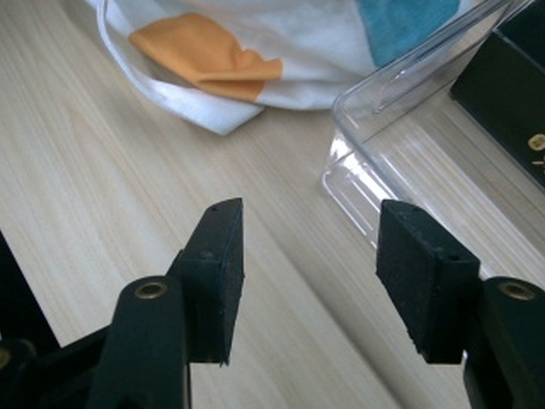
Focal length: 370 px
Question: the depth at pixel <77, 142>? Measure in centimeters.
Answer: About 22.8 cm.

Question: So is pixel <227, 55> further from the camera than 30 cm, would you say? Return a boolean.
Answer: False

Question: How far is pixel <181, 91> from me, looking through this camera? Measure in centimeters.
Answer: About 20.8 cm.

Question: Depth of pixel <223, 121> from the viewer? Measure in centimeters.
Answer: About 21.0 cm.

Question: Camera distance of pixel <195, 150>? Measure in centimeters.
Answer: About 22.4 cm.

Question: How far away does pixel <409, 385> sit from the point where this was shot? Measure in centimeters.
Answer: About 18.1 cm.

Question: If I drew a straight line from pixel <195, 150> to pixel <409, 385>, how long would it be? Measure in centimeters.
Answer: About 17.3 cm.

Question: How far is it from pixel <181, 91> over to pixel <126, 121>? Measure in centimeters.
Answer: About 4.7 cm.

